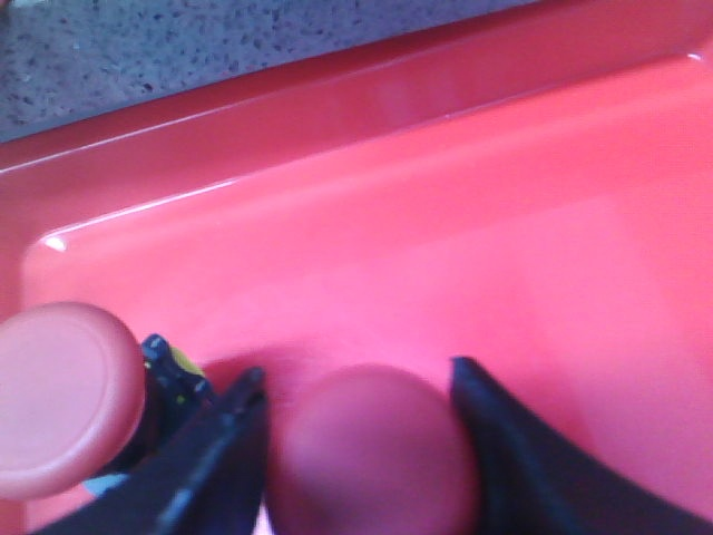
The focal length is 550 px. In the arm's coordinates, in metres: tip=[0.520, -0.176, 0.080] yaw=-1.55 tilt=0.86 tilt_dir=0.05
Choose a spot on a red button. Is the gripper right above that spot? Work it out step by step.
Red button: at (373, 457)
Where the gripper would land: (367, 405)
Gap right in the picture ≈ 0.002 m
Gap up in the picture ≈ -0.013 m
Picture right, in the arm's axes = (cos(yaw), sin(yaw)) = (cos(-1.55), sin(-1.55)) = (0.021, -1.000)
Picture up, in the arm's axes = (-sin(yaw), cos(yaw)) = (1.000, 0.021)
Move = gap right * picture right + gap up * picture up = 0.002 * (0.021, -1.000) + (-0.013) * (1.000, 0.021) = (-0.013, -0.002) m
Target = tip + move = (0.520, -0.176) + (-0.013, -0.002) = (0.507, -0.178) m
Distance to move = sqrt((-0.013)^2 + (-0.002)^2) = 0.013 m
Lined up (within 0.02 m)? 0.013 < 0.02, so yes
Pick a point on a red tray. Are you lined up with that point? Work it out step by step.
Red tray: at (446, 223)
Where the gripper would land: (367, 405)
Gap right in the picture ≈ 0.030 m
Gap up in the picture ≈ 0.081 m
Picture right, in the arm's axes = (cos(yaw), sin(yaw)) = (cos(-1.55), sin(-1.55)) = (0.021, -1.000)
Picture up, in the arm's axes = (-sin(yaw), cos(yaw)) = (1.000, 0.021)
Move = gap right * picture right + gap up * picture up = 0.030 * (0.021, -1.000) + 0.081 * (1.000, 0.021) = (0.082, -0.028) m
Target = tip + move = (0.520, -0.176) + (0.082, -0.028) = (0.602, -0.204) m
Distance to move = sqrt(0.082^2 + (-0.028)^2) = 0.087 m
Lined up (within 0.02 m)? 0.087 >= 0.02, so no
